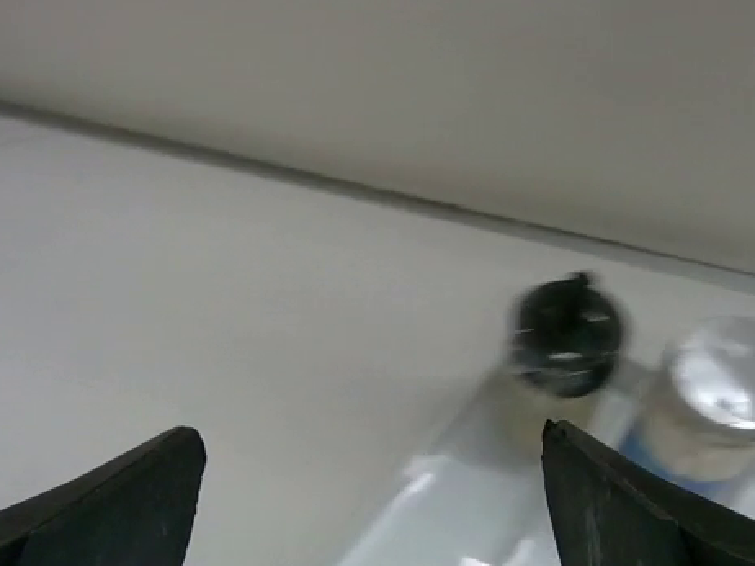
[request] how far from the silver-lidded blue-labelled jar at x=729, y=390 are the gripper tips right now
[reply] Close to 7.6 in.
